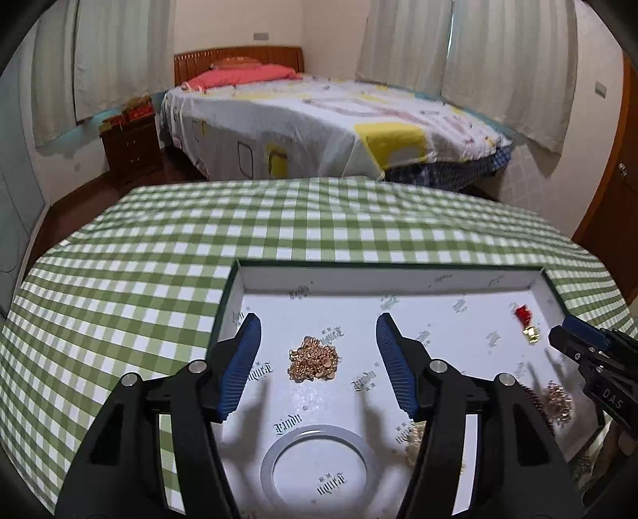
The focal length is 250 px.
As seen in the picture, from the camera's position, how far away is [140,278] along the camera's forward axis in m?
0.205

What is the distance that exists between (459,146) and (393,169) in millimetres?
404

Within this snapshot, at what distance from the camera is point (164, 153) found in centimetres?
178.1

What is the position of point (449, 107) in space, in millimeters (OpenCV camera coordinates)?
(829, -960, 1191)

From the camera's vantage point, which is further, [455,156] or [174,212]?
[455,156]

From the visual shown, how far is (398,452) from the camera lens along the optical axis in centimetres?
11.5

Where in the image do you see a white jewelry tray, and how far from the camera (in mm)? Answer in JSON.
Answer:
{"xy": [399, 276], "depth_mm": 198}

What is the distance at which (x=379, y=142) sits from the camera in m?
0.404

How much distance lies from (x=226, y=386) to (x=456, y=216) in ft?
1.327

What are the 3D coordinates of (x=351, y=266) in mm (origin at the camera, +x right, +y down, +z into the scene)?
(25, 7, 192)

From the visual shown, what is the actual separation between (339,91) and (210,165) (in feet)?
2.156

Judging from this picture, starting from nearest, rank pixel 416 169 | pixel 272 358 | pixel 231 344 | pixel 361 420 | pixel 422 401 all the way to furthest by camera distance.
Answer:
pixel 422 401 < pixel 231 344 < pixel 361 420 < pixel 272 358 < pixel 416 169

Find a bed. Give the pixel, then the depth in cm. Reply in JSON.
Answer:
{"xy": [319, 128], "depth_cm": 42.5}

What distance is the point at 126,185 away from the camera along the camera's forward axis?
1.414m

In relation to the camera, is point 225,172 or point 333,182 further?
point 225,172

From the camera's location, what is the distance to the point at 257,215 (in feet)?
0.918

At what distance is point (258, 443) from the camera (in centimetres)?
11.8

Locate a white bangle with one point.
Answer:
(315, 459)

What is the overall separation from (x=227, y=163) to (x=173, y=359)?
802 mm

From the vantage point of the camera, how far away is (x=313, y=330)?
0.598ft
